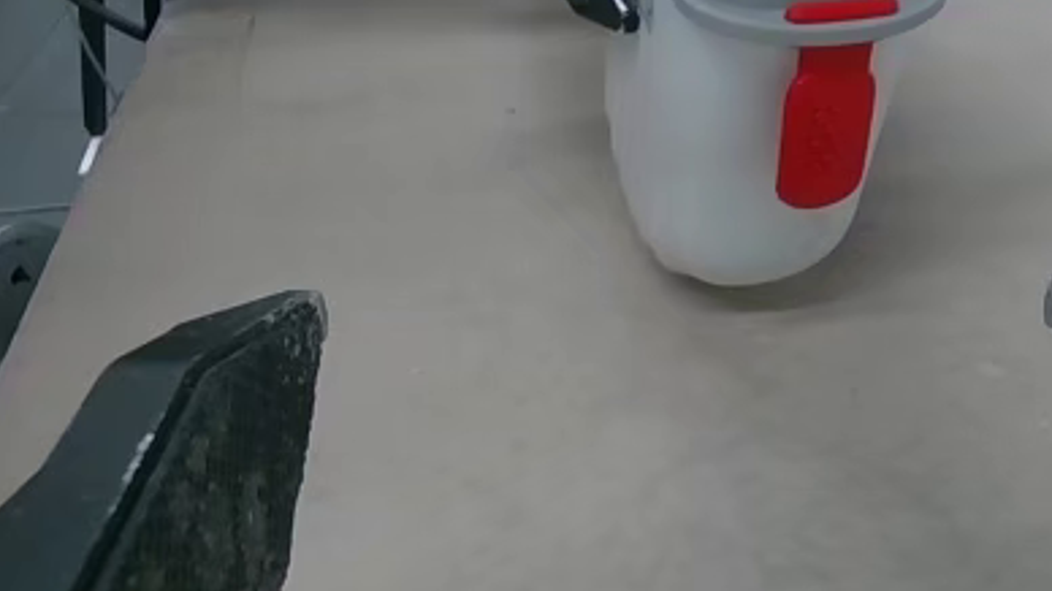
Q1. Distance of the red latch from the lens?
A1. Approx. 6 inches.

